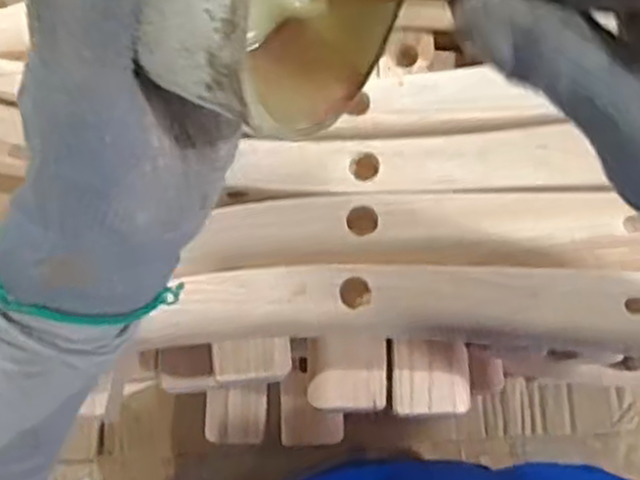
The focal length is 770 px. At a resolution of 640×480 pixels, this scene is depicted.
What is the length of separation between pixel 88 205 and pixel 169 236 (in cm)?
3.6

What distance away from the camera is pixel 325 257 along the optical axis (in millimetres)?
433

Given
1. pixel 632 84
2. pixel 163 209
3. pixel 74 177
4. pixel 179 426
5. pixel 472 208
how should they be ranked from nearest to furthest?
pixel 632 84, pixel 74 177, pixel 163 209, pixel 472 208, pixel 179 426

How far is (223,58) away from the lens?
17.9 cm

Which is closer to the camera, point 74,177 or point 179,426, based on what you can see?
point 74,177

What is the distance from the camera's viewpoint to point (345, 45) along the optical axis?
23.9 centimetres

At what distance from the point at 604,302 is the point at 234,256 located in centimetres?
20.3

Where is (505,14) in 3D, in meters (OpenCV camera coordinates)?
(0.045, -0.055, 0.185)

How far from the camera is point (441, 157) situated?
43.5 centimetres

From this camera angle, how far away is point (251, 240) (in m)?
0.428

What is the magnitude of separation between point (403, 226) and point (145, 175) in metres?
0.240

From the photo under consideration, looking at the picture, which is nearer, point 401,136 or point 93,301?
point 93,301

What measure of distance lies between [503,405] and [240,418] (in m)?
0.215

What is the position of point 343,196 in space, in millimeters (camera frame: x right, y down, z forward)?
(13, -24, 433)

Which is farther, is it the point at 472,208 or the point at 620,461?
the point at 620,461

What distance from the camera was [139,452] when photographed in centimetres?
62.0

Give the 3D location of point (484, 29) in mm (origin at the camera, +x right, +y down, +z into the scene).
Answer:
(40, -52, 188)

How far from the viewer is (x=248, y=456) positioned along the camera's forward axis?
62.3cm

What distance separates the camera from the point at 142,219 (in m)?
0.225

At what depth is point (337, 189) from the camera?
43.4 cm

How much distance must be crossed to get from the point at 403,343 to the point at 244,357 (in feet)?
0.299

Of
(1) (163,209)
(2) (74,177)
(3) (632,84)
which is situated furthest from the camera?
(1) (163,209)

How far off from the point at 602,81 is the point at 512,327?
0.848ft
